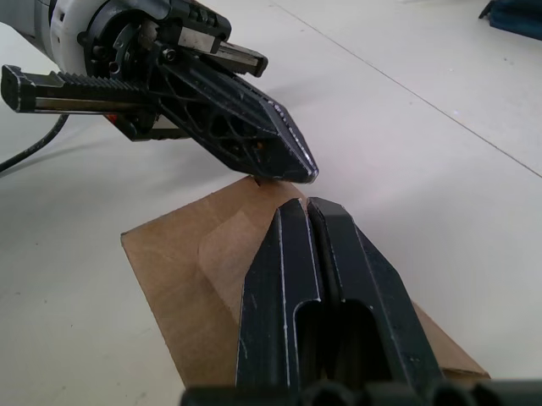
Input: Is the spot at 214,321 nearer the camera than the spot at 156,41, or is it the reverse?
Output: the spot at 214,321
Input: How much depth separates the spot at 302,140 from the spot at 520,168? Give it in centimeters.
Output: 9.9 centimeters
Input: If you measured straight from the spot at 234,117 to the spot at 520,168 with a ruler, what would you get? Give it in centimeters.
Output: 20.8 centimeters
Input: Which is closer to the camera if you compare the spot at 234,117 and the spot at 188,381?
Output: the spot at 188,381
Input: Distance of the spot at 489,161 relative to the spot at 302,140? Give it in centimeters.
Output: 17.3 centimeters
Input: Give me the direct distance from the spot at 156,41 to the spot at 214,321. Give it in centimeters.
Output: 10.5 centimeters
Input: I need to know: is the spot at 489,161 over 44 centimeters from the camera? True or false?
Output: false
